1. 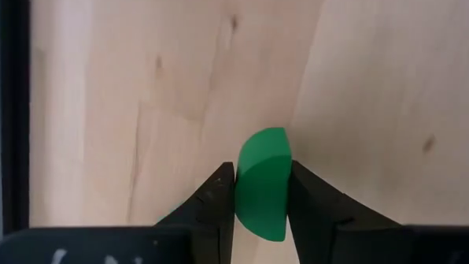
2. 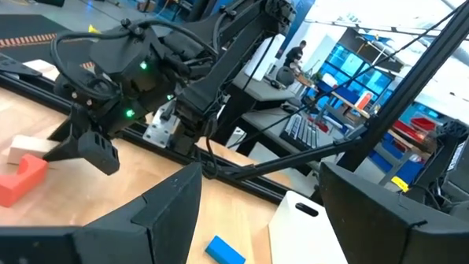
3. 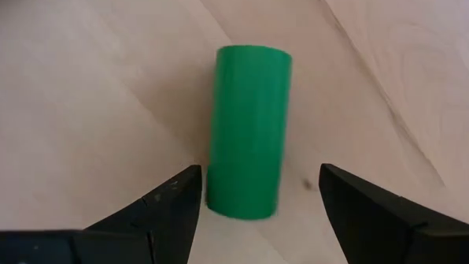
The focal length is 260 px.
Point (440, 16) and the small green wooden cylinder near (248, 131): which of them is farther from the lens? Point (440, 16)
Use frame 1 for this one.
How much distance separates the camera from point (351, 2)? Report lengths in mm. Approx. 100mm
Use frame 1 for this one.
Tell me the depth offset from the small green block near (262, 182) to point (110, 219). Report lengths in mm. Approx. 81mm
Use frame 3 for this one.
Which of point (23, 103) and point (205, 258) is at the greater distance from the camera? Point (205, 258)
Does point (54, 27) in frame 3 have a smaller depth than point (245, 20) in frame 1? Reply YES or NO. YES
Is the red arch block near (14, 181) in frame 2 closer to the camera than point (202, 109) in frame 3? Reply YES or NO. NO
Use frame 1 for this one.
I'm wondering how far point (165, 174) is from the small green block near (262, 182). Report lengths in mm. Approx. 76mm
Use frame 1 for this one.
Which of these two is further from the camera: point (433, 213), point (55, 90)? Point (55, 90)
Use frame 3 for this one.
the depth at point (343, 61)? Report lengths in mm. Approx. 115mm
